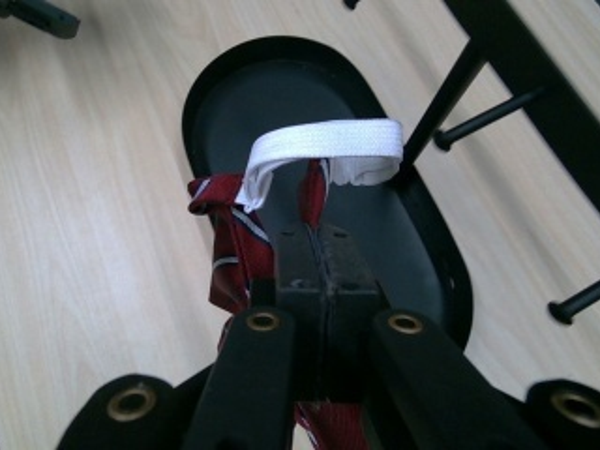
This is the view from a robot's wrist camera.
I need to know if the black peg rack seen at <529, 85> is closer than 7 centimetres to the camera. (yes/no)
no
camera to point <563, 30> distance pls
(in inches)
15.2 inches
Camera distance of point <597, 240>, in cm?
33.1 centimetres
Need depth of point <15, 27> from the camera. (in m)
0.369 metres
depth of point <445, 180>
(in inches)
13.4 inches
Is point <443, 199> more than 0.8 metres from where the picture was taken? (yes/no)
no
